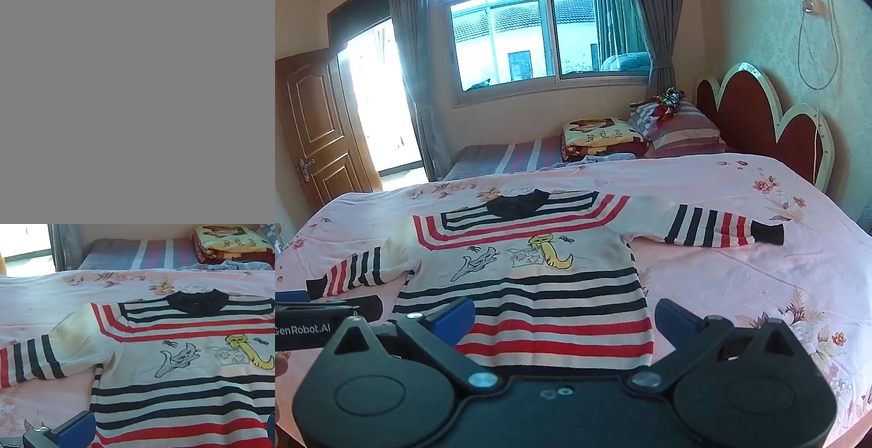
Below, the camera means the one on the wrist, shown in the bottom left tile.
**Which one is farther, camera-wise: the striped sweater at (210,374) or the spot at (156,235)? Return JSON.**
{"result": "spot at (156,235)"}

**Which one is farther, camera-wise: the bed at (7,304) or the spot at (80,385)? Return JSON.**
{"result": "bed at (7,304)"}

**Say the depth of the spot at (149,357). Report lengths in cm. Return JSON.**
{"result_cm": 49.7}

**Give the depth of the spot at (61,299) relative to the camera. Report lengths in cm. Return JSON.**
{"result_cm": 72.7}

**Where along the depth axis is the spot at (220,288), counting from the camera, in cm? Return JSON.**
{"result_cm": 70.3}

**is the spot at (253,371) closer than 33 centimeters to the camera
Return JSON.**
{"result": false}

